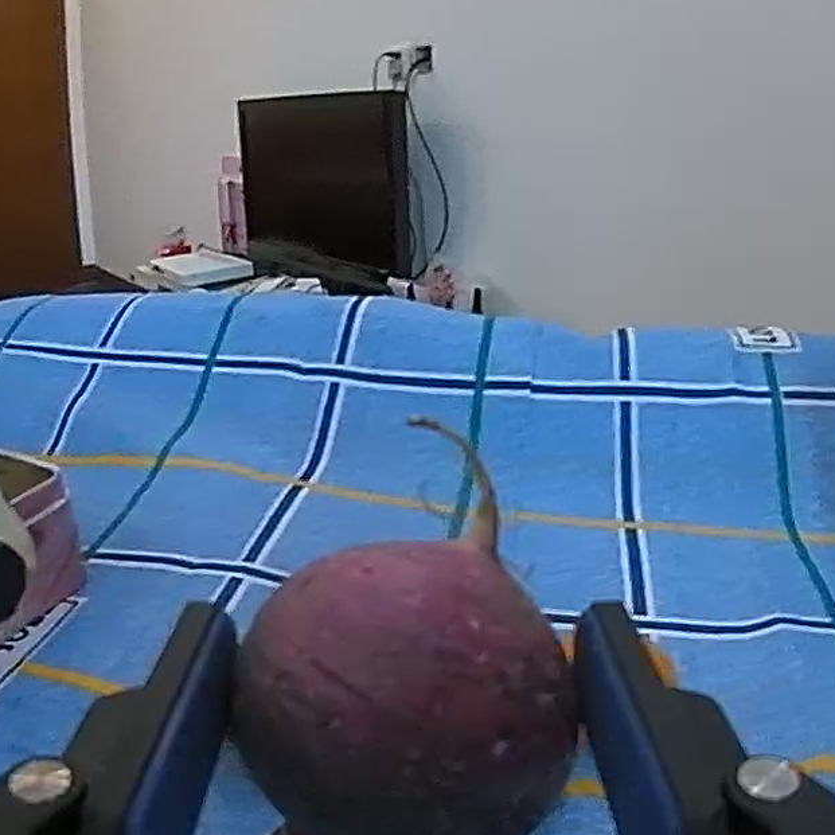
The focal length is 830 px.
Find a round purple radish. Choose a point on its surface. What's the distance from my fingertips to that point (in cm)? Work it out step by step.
Where the fingertips would meet: pixel (406, 641), depth ≈ 12.9 cm
Round purple radish: pixel (409, 703), depth ≈ 9.5 cm
Ahead = object depth - fingertip depth = 9.5 - 12.9 = -3.4 cm
Right of the fingertips ≈ 0.0 cm
Down from the fingertips ≈ -0.2 cm
Distance = sqrt(ahead^2 + right^2 + down^2) = sqrt((-3.4)^2 + 0.0^2 + (-0.2)^2) = 3.4 cm
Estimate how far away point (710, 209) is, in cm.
136.4
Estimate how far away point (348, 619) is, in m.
0.102
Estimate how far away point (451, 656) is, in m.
0.098
